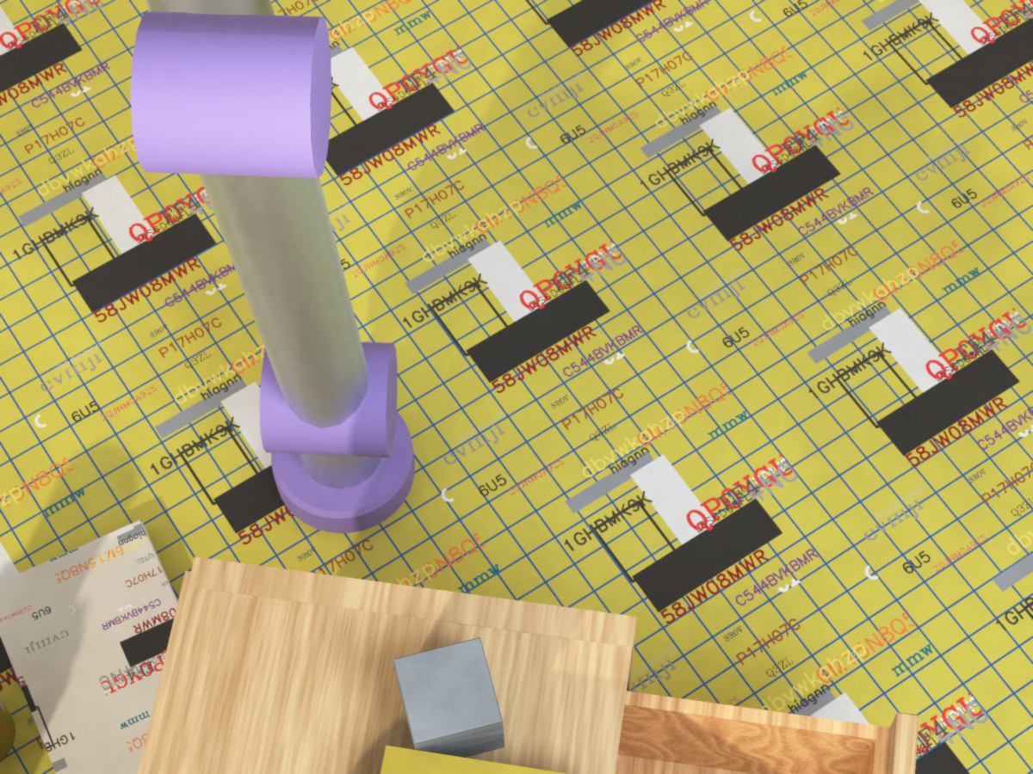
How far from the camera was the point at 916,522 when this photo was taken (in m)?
1.535

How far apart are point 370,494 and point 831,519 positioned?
1.086 ft

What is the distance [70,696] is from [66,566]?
0.096 metres

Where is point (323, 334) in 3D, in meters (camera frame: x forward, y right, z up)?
(1.270, -0.115, 0.031)

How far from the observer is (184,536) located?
1539 millimetres

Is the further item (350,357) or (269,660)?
(350,357)

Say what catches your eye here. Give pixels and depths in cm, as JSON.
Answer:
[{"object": "cube", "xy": [450, 700], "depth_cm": 111.3}]

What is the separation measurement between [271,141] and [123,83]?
0.751 meters

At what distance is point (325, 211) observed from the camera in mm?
1163

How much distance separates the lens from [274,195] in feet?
3.538

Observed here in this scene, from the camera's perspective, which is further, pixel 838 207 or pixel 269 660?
pixel 838 207

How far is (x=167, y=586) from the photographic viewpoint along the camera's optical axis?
150.3 centimetres

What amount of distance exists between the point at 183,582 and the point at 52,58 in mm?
678

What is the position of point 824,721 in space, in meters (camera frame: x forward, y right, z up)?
(1.198, 0.172, -0.188)

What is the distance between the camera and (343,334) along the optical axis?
1297 millimetres

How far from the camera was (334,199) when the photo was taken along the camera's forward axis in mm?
1664

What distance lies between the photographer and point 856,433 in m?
1.567

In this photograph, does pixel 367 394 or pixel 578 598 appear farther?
pixel 578 598
